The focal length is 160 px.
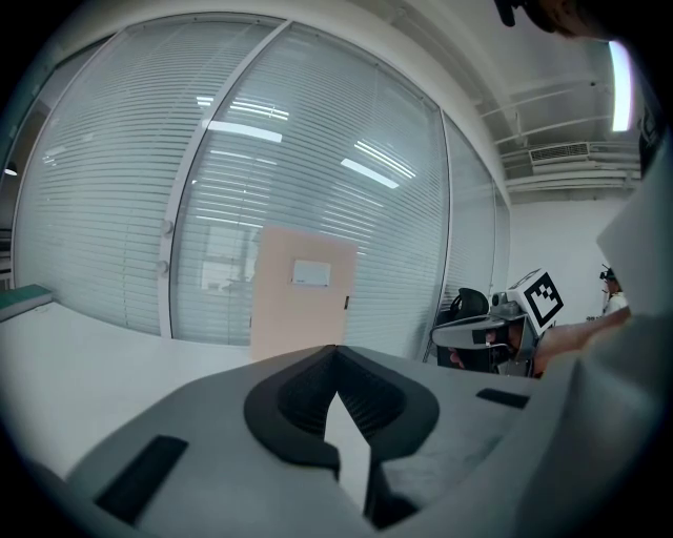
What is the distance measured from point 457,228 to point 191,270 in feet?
4.056

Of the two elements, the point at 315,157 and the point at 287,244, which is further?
the point at 315,157

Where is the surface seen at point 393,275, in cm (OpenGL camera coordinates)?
(23.2, -3.0, -62.5)

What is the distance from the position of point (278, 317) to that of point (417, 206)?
2.361ft

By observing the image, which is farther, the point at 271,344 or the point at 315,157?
the point at 315,157

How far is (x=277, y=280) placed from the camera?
1.107 ft

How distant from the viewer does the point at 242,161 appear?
0.354 metres

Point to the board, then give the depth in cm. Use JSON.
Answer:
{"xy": [301, 298], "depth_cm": 36.4}

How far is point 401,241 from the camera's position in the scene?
62.7 centimetres

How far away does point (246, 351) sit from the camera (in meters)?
0.366

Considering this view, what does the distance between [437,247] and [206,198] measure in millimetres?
976

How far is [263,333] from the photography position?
0.335 meters

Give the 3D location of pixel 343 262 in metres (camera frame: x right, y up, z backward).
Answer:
(0.017, 0.017, -0.405)

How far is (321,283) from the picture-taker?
382 mm

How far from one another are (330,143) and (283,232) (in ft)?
1.246

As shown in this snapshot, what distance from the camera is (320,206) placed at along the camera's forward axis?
47.1cm

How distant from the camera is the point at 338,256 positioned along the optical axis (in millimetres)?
397

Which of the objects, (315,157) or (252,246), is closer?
(252,246)
